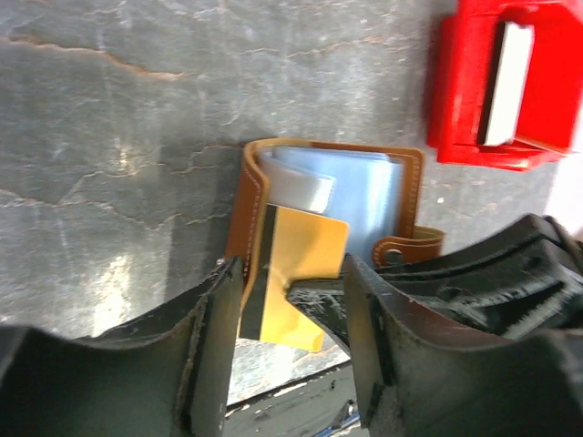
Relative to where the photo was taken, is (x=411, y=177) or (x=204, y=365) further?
(x=411, y=177)

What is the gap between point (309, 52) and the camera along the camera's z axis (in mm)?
200

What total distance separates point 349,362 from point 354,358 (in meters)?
0.209

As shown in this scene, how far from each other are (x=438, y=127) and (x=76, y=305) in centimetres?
27.8

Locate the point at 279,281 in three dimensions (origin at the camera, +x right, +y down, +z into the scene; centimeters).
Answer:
(-1.0, 3.3, 19.1)

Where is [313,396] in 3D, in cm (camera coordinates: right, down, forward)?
(1.3, 14.2, 28.4)

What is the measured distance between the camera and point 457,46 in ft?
0.843

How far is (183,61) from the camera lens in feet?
0.506

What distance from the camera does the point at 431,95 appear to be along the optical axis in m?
0.299

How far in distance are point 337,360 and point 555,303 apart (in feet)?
0.664

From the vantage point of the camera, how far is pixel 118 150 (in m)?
0.145

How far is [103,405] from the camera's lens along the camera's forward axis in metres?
0.048

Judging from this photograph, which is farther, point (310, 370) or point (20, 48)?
point (310, 370)

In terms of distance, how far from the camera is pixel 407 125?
285mm

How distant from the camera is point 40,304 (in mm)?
139

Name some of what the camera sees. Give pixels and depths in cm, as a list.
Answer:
- yellow credit card (305, 264): 18.4 cm
- white card (506, 82): 26.4 cm
- brown leather card holder (251, 196): 17.3 cm
- red bin (547, 91): 35.1 cm

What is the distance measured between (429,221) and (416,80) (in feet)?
0.453

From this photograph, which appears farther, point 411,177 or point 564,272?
point 411,177
